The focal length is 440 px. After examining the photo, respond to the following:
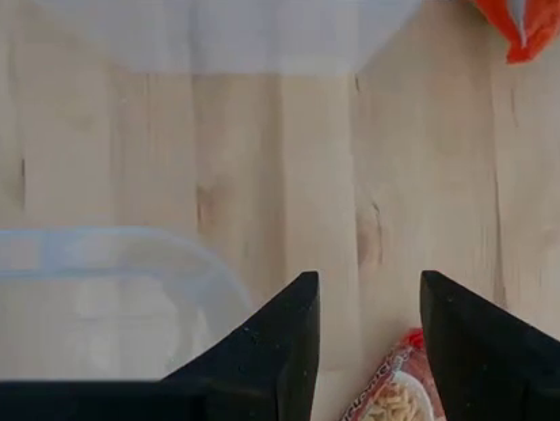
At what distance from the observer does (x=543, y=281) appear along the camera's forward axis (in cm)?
26.2

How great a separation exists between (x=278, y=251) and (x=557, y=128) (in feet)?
0.643

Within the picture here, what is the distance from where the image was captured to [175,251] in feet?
0.852

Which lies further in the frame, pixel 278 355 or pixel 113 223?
pixel 113 223

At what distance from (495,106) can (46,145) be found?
0.874 ft

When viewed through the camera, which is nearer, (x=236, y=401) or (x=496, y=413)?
(x=236, y=401)

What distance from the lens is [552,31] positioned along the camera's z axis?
0.215m

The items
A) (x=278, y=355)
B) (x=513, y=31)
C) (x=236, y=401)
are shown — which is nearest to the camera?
(x=236, y=401)

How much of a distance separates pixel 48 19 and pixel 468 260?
282 mm

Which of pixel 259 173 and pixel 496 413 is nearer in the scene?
pixel 496 413

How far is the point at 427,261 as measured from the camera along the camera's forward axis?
0.261m

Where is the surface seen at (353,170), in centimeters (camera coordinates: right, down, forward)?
(4.4, -2.4, 26.3)

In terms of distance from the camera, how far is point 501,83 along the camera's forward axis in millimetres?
266

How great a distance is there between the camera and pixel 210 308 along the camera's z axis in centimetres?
25.9

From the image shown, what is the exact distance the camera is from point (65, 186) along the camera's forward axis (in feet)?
0.854

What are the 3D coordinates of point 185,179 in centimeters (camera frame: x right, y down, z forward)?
(-5.3, -1.7, 26.1)

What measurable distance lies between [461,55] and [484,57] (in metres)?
0.016

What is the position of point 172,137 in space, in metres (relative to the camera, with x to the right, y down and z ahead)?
(-0.060, -0.041, 0.262)

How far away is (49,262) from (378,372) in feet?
0.638

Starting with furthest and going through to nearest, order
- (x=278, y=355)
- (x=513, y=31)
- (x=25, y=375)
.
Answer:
1. (x=25, y=375)
2. (x=513, y=31)
3. (x=278, y=355)

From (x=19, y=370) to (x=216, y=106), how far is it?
0.179 metres

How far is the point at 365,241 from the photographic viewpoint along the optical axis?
261 millimetres

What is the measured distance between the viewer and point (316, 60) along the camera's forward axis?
265mm
